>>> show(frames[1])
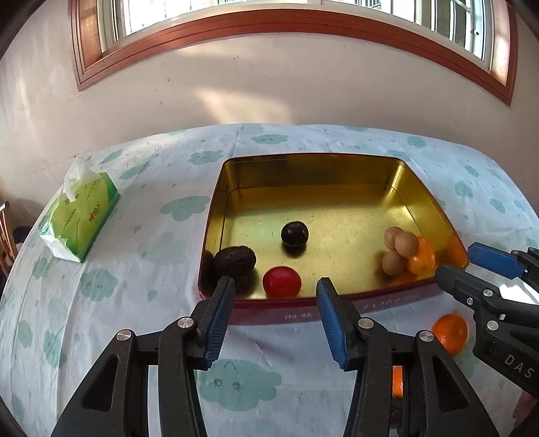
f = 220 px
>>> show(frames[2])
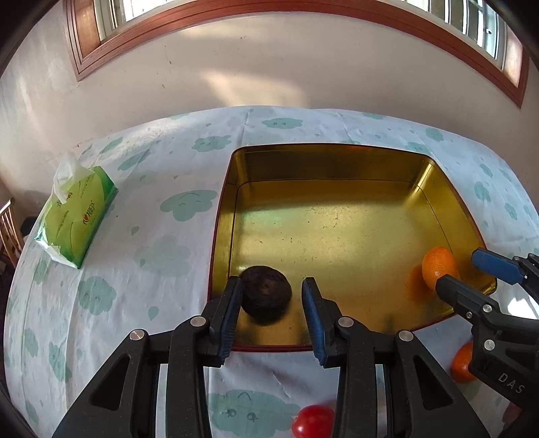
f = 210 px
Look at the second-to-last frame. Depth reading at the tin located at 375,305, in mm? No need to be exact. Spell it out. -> One hundred forty-six millimetres.
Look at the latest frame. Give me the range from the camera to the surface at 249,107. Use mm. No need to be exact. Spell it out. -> Three hundred fifty-nine millimetres.
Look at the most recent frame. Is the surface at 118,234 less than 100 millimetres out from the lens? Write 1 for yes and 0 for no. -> 0
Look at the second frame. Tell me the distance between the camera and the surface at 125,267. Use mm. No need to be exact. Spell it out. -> One hundred seventy-six millimetres.
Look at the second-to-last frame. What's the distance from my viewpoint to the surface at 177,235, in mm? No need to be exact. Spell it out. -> Two hundred thirty-two millimetres.
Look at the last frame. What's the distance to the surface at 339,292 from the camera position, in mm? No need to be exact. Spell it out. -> One hundred fifty-six millimetres.
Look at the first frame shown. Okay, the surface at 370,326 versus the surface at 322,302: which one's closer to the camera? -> The surface at 370,326.
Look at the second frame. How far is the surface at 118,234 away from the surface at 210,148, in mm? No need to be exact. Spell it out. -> One hundred seventy-seven millimetres.
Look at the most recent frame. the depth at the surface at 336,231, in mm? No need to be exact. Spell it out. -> One hundred ninety millimetres.
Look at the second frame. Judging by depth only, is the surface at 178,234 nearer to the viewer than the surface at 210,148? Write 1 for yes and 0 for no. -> 1
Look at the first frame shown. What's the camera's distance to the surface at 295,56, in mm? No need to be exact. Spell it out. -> Four hundred thirteen millimetres.
